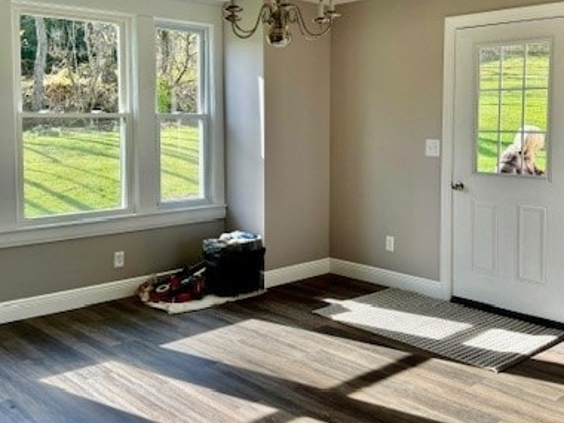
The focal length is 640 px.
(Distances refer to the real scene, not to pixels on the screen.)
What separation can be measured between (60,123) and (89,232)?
2.65 feet

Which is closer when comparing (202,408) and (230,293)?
(202,408)

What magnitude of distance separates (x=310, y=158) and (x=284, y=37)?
101 inches

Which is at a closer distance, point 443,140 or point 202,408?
point 202,408

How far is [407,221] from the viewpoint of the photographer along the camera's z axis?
16.5 feet

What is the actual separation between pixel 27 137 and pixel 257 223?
6.00 feet

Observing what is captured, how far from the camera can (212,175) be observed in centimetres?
543

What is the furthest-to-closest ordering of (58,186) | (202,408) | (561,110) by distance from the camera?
1. (58,186)
2. (561,110)
3. (202,408)

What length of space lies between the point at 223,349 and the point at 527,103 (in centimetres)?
251

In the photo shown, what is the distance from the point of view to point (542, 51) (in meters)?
4.00

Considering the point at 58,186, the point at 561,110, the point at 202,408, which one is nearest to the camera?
the point at 202,408

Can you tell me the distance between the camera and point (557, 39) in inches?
154

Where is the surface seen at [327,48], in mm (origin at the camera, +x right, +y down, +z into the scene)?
(389, -1402, 5385)

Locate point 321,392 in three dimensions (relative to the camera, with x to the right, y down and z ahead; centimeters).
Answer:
(20, 90, 329)

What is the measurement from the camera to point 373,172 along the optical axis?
522 centimetres

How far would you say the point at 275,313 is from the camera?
4.58 metres

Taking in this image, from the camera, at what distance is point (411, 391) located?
3.29 meters

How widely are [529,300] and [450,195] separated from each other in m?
0.92

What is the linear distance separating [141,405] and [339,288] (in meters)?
2.31

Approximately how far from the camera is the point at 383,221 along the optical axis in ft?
17.1

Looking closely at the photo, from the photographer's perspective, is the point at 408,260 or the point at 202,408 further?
the point at 408,260

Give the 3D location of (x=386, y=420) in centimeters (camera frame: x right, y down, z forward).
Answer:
(48, 95, 299)

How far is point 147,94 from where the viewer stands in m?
4.93
